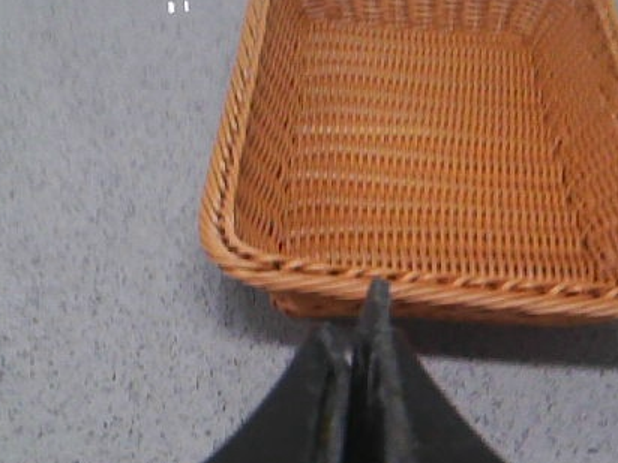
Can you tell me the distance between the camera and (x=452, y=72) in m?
0.52

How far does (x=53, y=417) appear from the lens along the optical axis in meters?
0.34

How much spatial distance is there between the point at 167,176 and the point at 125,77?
0.11 m

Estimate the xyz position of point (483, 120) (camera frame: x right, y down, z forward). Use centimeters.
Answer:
(11.5, -7.3, 47.8)

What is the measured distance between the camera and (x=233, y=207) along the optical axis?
0.33m

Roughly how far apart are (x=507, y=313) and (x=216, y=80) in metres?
0.27

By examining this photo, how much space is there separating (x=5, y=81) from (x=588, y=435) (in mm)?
414

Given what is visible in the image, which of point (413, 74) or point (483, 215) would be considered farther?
point (413, 74)

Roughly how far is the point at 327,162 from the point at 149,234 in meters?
0.11

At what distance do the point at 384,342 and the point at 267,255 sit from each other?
8.09 inches

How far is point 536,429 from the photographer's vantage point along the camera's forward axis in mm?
338

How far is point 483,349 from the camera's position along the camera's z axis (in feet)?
1.20

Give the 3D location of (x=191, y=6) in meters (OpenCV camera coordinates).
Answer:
(-0.091, -0.176, 0.580)

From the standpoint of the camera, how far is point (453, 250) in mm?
394

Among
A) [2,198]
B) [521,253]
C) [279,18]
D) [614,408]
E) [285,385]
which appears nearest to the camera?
[285,385]

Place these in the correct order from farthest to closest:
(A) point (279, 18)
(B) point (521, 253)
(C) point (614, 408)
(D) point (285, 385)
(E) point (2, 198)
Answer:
(A) point (279, 18), (E) point (2, 198), (B) point (521, 253), (C) point (614, 408), (D) point (285, 385)

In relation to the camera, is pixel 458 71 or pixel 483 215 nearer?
pixel 483 215

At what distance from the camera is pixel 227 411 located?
33.9 cm

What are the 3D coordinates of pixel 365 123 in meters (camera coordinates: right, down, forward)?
(0.036, -0.069, 0.469)

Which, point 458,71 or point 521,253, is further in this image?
point 458,71

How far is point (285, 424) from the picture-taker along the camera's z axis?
88 mm

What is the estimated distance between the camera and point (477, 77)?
20.30 inches

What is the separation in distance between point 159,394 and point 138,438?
0.02 metres
